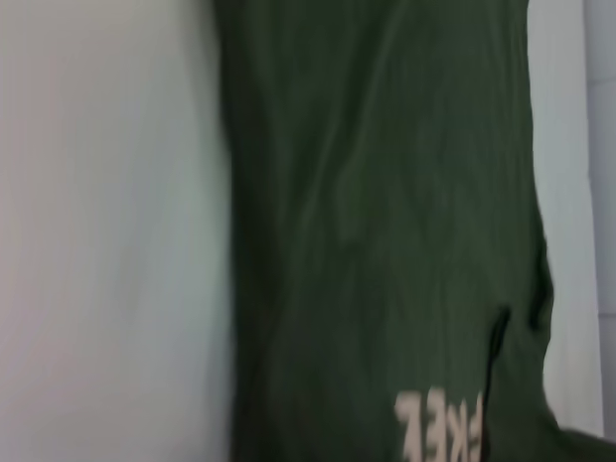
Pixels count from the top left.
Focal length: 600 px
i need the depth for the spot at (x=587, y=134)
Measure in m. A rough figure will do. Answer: 0.96
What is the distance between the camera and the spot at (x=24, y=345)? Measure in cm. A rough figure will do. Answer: 17
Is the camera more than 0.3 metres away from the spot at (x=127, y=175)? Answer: no
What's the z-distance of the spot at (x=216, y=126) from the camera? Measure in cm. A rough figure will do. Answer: 24
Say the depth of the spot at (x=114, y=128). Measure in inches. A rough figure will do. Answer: 8
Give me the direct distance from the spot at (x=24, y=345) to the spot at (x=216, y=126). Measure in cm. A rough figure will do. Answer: 11
